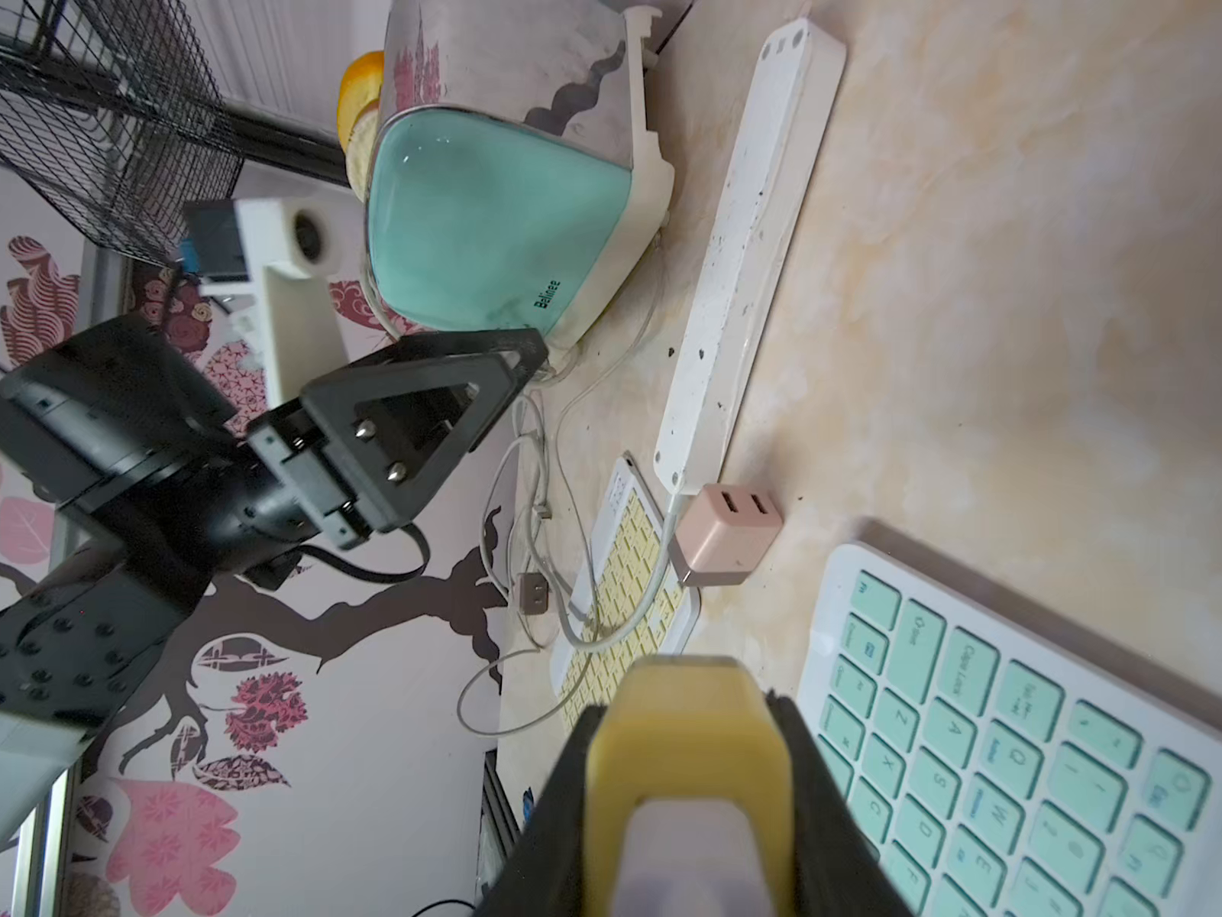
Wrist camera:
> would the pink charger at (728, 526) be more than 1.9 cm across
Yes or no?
Yes.
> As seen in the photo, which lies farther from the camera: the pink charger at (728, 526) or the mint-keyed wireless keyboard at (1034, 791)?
The pink charger.
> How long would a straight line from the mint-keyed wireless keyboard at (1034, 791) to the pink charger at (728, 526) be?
Around 13.2 cm.
